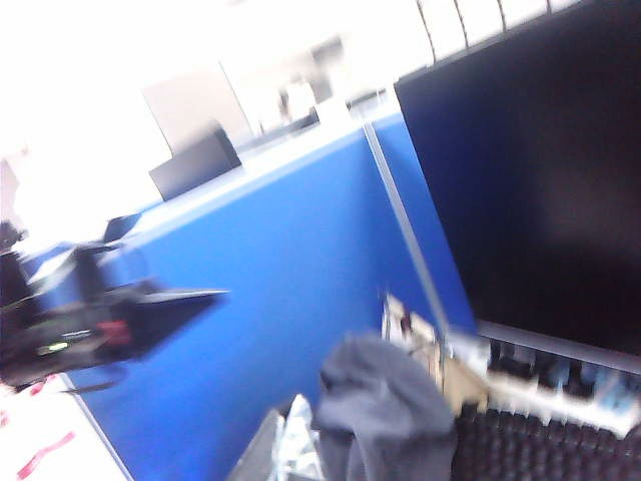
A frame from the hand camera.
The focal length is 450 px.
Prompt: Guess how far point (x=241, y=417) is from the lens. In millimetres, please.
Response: approx. 677 millimetres

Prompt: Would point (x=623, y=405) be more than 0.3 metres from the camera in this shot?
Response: yes

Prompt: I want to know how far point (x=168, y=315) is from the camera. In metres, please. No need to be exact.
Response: approx. 0.39 metres

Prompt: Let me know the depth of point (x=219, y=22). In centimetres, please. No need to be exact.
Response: approx. 306 centimetres

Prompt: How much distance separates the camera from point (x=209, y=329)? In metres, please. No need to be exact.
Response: approx. 0.64 metres

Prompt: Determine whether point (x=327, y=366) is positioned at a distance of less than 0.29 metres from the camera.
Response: no

